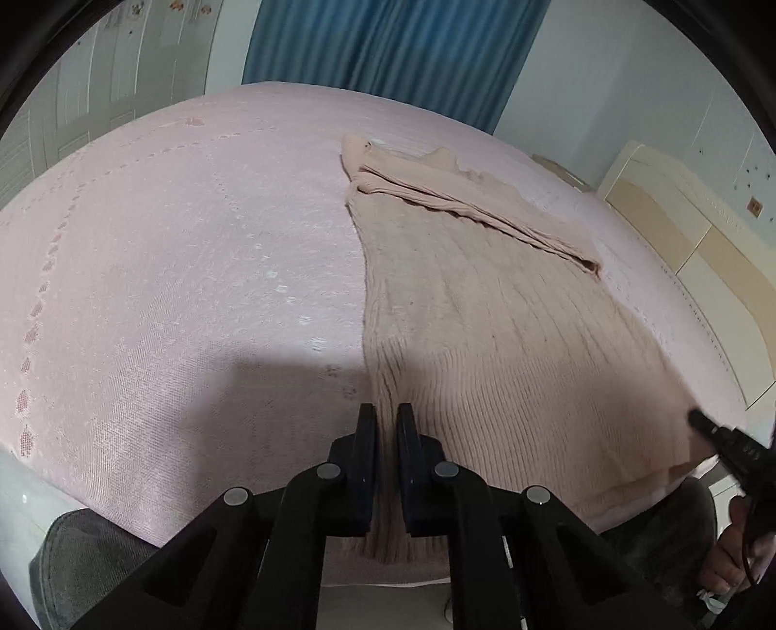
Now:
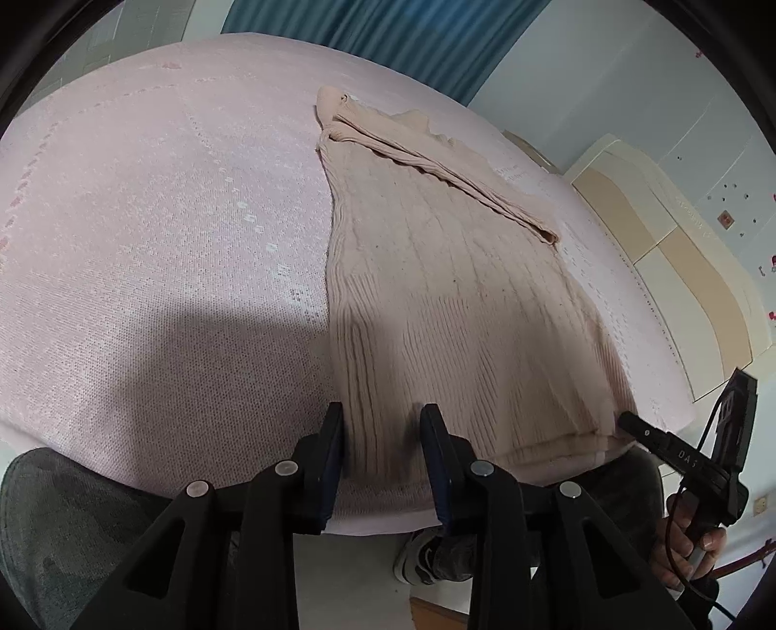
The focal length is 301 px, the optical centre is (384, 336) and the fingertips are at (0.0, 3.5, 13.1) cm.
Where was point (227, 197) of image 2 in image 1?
[257, 266]
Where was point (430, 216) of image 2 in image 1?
[466, 264]
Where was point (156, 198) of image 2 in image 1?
[186, 270]
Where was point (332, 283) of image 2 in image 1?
[369, 355]
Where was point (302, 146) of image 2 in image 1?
[331, 202]
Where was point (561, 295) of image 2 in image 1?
[612, 325]
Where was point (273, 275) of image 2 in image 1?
[307, 351]
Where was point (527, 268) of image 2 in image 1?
[574, 303]
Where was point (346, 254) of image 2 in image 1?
[381, 320]
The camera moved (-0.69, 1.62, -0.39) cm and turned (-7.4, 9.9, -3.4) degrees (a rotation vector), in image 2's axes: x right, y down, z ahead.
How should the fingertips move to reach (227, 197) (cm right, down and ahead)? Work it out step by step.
In image 1: (257, 266)
Lens distortion: too large to triangulate
Estimated depth ≈ 15.3 cm
Right of the camera ≈ -9.7 cm
Down from the camera ≈ -8.6 cm
Offset = (right, down, depth) - fingertips = (-9.7, -8.6, 15.3) - (0.0, 3.5, 13.1) = (-9.7, -12.1, 2.2) cm
If I closed now, would that point be between the fingertips? no
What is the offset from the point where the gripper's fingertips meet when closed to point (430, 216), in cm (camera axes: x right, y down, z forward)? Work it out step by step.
In image 1: (466, 264)
Lens distortion: too large to triangulate
Estimated depth ≈ 24.2 cm
Right of the camera ≈ 4.0 cm
Down from the camera ≈ -10.3 cm
Offset = (right, down, depth) - fingertips = (4.0, -10.3, 24.2) - (0.0, 3.5, 13.1) = (4.0, -13.8, 11.1) cm
If I closed now, would that point be between the fingertips? no
